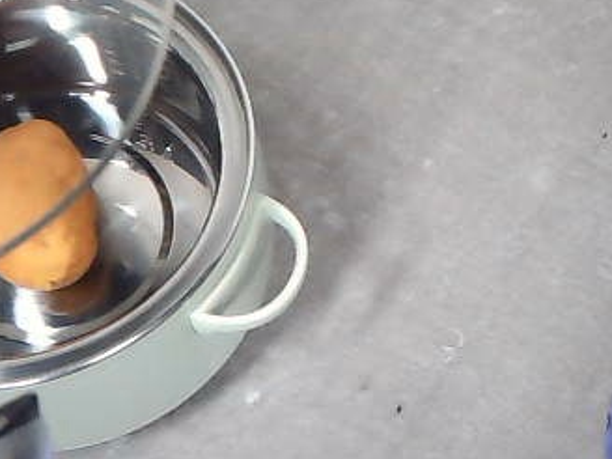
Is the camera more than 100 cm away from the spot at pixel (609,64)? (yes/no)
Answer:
No.
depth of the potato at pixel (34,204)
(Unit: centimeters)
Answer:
Approximately 42.5 cm.
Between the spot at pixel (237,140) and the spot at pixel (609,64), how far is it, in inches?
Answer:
Approximately 12.4 in.
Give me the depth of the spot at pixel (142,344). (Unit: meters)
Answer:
Approximately 0.372 m.
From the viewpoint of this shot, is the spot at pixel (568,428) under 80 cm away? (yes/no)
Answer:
Yes.
